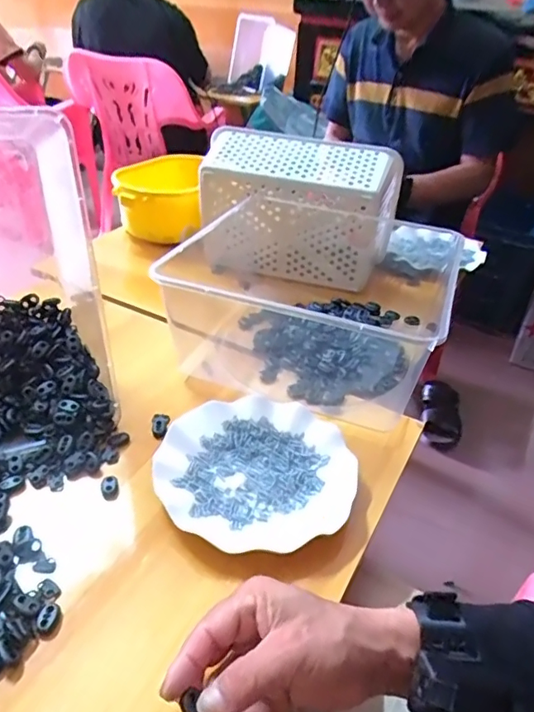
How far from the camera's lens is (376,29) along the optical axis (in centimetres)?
115.7

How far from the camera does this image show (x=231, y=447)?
527mm

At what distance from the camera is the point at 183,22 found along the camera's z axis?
1802mm

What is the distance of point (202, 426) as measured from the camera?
1.762ft

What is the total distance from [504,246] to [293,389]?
1239mm

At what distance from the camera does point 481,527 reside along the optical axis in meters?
1.127

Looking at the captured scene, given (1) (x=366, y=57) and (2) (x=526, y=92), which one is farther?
(2) (x=526, y=92)

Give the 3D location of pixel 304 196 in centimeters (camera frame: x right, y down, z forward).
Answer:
(5.3, -22.6, 74.4)

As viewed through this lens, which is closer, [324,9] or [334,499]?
[334,499]

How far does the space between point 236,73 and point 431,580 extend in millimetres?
2463

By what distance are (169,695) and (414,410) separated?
111.1 cm

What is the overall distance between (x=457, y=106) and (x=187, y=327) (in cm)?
92.5

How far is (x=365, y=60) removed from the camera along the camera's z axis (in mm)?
1276

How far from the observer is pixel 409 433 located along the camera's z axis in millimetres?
586

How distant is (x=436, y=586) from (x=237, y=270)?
68.8 centimetres

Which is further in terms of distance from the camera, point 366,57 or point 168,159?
point 366,57

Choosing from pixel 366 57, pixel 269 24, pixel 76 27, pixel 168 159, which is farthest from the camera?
pixel 269 24

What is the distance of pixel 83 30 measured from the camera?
6.275 feet

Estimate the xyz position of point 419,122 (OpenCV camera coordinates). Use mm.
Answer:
(378, -579, 1307)

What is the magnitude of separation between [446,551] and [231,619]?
855mm

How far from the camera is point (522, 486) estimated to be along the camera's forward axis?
1.243 metres

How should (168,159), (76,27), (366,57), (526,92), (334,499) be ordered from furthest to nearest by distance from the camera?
(76,27), (526,92), (366,57), (168,159), (334,499)

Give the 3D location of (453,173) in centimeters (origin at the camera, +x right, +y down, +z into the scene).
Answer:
(45.6, -44.8, 129.0)
